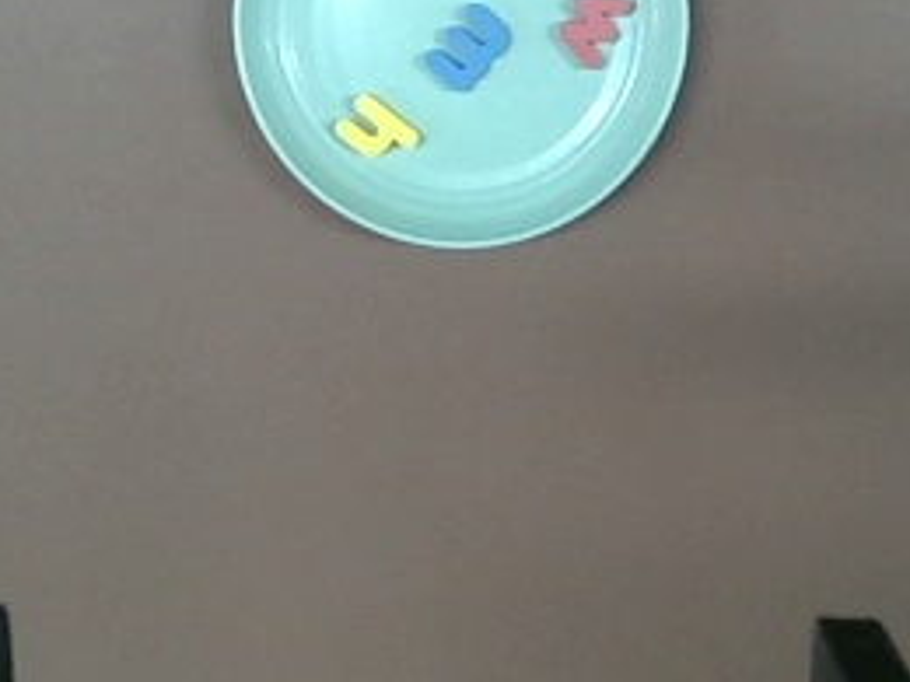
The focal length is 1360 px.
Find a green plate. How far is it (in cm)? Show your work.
Location: (463, 19)
Endpoints: (236, 20), (687, 20)
Size in the image = 687 − 236 = 451 px
Real size ≈ 19.9 cm
Distance from the camera = focal length × real size / size in the image = 1360 × 19.9 / 451 = 60.0 cm
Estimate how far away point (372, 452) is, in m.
0.654
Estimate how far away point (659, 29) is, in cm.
60.8
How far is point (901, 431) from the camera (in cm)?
65.8
